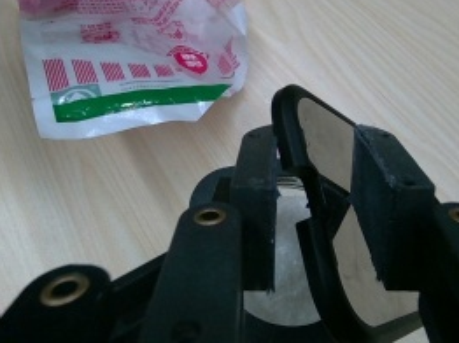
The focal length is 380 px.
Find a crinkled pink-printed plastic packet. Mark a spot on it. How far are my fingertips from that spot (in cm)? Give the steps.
Where the fingertips would meet: pixel (313, 155), depth ≈ 11.2 cm
Crinkled pink-printed plastic packet: pixel (132, 27), depth ≈ 23.7 cm
Forward = object depth − fingertip depth = 23.7 − 11.2 = 12.5 cm
Right of the fingertips ≈ -10.3 cm
Down from the fingertips ≈ -7.3 cm
Distance = √(forward² + right² + down²) = √(12.5² + (-10.3)² + (-7.3)²) = 17.8 cm
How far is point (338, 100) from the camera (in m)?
0.28
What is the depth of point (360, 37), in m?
0.32
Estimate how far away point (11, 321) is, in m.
0.05
